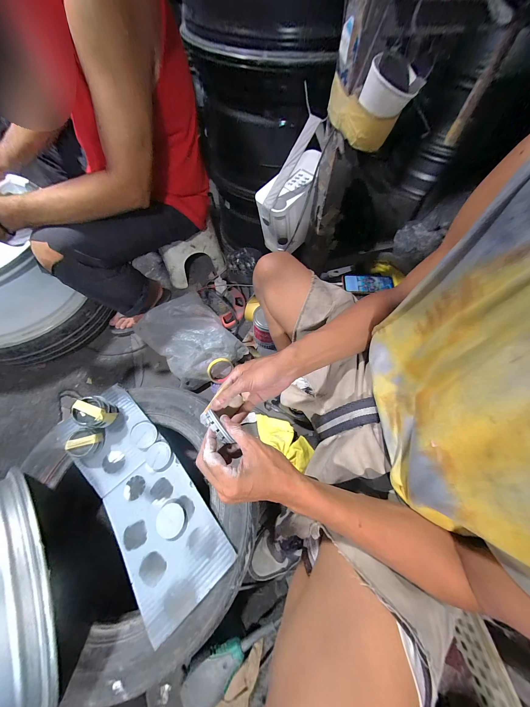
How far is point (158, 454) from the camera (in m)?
0.529
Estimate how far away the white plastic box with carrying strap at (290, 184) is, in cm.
59.7
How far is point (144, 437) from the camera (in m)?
0.545
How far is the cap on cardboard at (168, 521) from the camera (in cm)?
47.2
